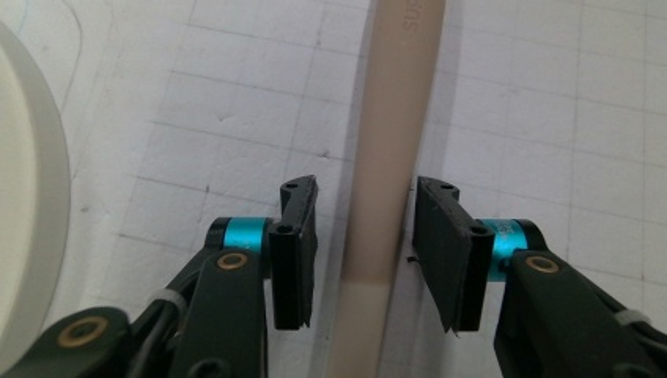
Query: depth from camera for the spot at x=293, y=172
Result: About 4.5 in from the camera.
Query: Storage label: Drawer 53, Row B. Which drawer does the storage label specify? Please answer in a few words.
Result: Drawer 53
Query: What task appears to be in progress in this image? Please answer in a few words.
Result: Grasping a long beige object
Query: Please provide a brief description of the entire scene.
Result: Two black gripper fingers with bright blue fittings are positioned on either side of a long, smooth beige object. The object lies on a white surface marked with a grid of thin lines. The curved edge of a pale, rounded object is visible at the left.
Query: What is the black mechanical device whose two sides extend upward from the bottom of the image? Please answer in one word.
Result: Gripper
